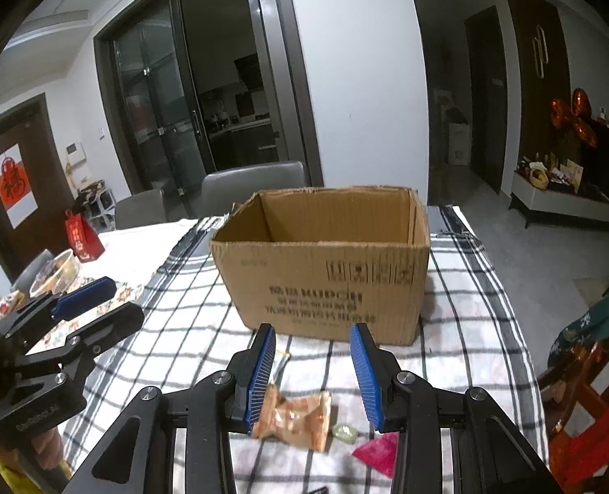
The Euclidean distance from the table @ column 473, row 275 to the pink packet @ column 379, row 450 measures 32.0 centimetres.
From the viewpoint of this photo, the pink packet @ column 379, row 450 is 16.7 centimetres away.
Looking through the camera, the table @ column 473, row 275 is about 35.5 centimetres away.
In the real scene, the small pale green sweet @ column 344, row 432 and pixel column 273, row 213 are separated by 32.0 centimetres, point to point.
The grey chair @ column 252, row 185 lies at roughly 72.2 centimetres from the camera.
